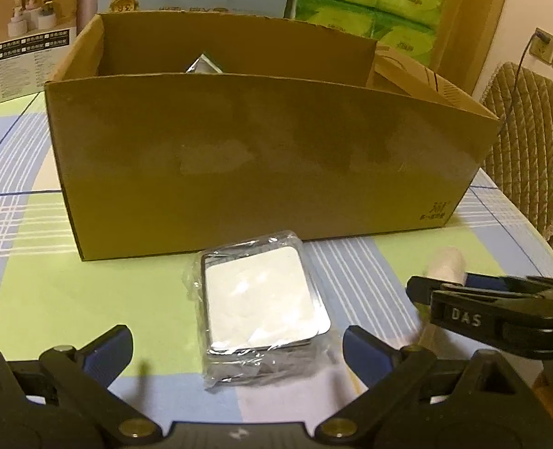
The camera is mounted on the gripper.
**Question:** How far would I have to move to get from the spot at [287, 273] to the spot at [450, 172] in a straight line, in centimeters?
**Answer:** I get 18.3 centimeters.

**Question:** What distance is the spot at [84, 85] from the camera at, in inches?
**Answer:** It's about 5.2 inches away.

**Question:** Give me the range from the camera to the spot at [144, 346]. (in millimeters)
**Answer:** Close to 177 millimeters.

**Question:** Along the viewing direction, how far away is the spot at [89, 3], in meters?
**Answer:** That's 0.364 meters.

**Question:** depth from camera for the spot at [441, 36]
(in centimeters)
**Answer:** That's 77.8 centimeters.

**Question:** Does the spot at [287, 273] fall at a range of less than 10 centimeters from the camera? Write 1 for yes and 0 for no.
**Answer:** 0

